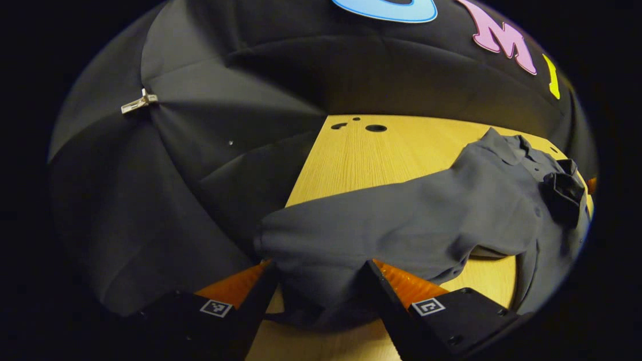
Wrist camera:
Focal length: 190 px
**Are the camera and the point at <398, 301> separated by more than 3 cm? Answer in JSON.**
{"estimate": true}

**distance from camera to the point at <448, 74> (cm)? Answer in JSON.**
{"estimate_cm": 33.9}

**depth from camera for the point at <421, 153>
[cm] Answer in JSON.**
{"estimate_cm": 32.3}

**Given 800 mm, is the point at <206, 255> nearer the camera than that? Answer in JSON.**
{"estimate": true}

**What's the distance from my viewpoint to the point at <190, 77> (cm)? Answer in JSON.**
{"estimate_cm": 32.0}

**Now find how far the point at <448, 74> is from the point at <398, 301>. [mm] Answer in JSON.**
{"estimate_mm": 585}

